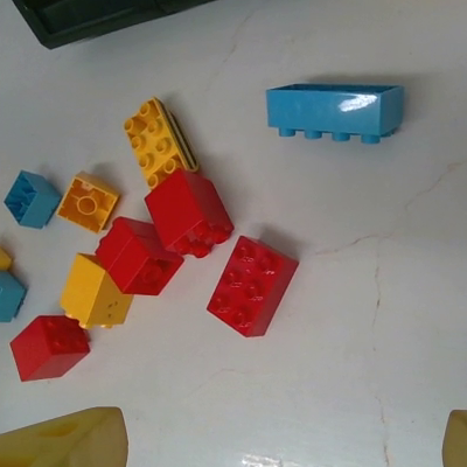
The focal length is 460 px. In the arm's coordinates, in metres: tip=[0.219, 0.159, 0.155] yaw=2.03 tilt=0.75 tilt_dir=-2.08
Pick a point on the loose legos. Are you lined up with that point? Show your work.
Loose legos: pixel (159, 250)
Spot straight below the gripper: (423, 371)
Offset right in the image ≈ -0.154 m
Offset up in the image ≈ 0.067 m
Image right, in the arm's axes = (cos(yaw), sin(yaw)) = (cos(2.03), sin(2.03)) = (-0.443, 0.896)
Image up, in the arm's axes = (-sin(yaw), cos(yaw)) = (-0.896, -0.443)
Move = offset right · image right + offset up · image up = -0.154 · (-0.443, 0.896) + 0.067 · (-0.896, -0.443) = (0.008, -0.168) m
Target = tip + move = (0.219, 0.159) + (0.008, -0.168) = (0.227, -0.009) m
Distance to move = √(0.008² + (-0.168)²) = 0.168 m
Lined up (within 0.02 m)? 0.168 ≥ 0.02, so no
